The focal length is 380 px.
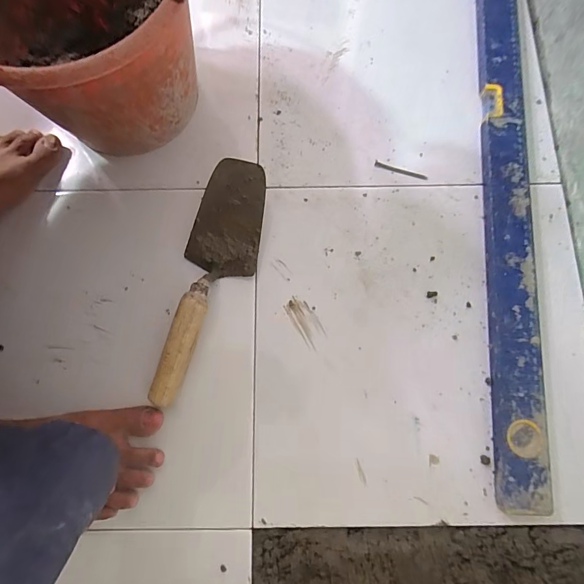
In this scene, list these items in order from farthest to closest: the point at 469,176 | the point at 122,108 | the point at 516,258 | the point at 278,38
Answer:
the point at 278,38 > the point at 469,176 > the point at 516,258 > the point at 122,108

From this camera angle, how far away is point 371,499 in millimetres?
413

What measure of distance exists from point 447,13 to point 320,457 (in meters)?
0.634

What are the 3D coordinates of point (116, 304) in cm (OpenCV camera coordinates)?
(-21.5, 1.6, 46.7)

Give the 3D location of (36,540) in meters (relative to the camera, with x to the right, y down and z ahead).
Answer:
(-0.121, 0.118, 0.180)

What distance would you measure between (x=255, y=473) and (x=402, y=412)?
18.1 centimetres

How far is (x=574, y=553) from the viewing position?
40.0 cm

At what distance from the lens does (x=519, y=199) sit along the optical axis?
468 mm

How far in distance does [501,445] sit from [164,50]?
0.527m

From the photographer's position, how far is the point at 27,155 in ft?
1.623

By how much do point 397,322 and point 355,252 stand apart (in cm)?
10.2

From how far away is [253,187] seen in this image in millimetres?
445

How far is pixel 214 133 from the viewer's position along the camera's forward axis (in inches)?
20.81

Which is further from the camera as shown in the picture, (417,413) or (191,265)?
(191,265)

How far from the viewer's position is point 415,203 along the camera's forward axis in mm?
491

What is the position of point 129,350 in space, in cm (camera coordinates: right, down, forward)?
(-19.5, 7.0, 45.7)

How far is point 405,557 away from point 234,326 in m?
0.310

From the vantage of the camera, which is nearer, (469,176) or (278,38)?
(469,176)

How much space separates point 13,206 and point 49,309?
14.8 cm

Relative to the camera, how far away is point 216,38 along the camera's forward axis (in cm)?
55.5

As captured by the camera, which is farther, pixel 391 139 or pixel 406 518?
pixel 391 139

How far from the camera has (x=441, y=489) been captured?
41.4cm

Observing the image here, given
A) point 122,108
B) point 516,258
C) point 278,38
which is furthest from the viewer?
point 278,38
